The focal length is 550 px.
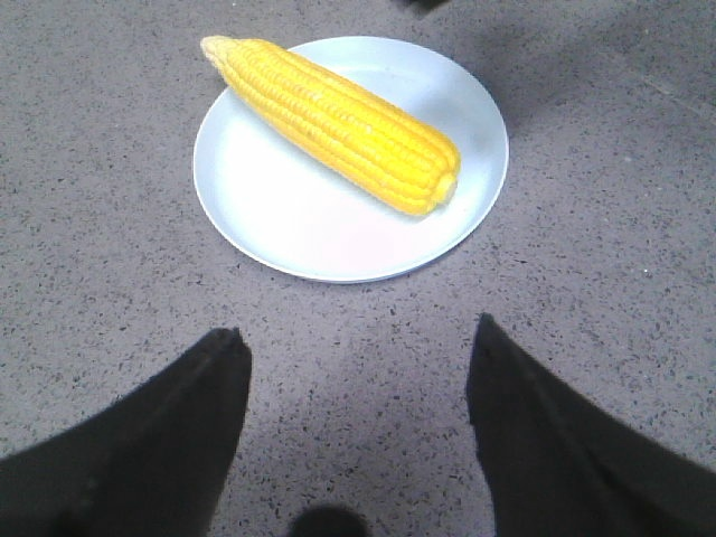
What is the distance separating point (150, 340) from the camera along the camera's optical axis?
0.286 metres

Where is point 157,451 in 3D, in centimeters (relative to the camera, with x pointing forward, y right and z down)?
(8.1, -3.0, 3.0)

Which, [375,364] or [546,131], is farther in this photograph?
[546,131]

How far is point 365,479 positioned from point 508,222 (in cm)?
15.7

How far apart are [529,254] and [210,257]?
177mm

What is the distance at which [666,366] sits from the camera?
26.4cm

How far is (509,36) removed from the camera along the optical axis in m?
0.393

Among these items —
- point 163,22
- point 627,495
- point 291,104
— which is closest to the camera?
point 627,495

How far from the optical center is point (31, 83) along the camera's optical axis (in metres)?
0.396

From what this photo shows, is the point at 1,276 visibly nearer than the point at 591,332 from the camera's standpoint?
No

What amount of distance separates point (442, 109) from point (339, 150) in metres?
0.094

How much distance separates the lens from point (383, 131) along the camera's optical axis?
0.931 ft

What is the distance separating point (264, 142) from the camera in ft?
1.139

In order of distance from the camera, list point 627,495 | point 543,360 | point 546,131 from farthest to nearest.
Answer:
point 546,131 → point 543,360 → point 627,495

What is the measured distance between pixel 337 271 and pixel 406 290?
38mm

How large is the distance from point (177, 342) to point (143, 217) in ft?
0.283

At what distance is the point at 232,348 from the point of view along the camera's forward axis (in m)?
0.112

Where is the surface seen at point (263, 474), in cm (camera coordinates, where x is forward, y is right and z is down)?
(24.9, -4.3, 10.4)

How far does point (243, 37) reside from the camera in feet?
1.343

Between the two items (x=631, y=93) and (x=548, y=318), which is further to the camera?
(x=631, y=93)

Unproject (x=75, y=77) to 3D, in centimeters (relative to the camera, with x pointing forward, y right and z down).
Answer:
(39.6, -20.3, -11.9)

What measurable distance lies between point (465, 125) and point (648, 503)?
29.8cm

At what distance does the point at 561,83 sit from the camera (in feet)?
1.199
